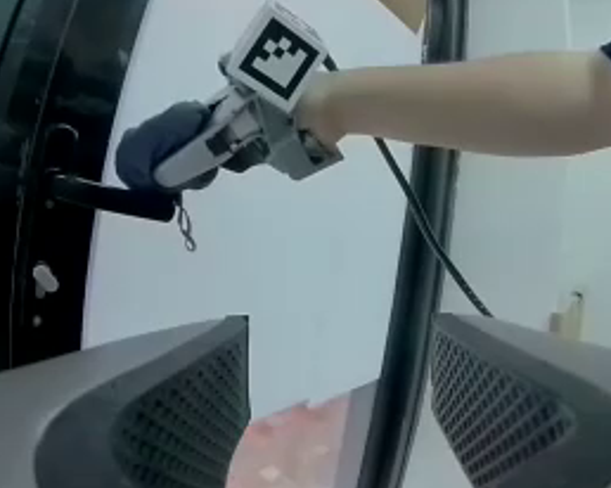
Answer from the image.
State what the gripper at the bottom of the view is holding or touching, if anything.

The gripper's jaws are open and not holding anything.

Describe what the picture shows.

Seen between two gripper jaws, a person's arm wearing a device with a black-and-white square marker reaches toward a black handle on a dark door at the left.

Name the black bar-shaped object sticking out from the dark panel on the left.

A door handle.

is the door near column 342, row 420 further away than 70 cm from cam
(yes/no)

yes

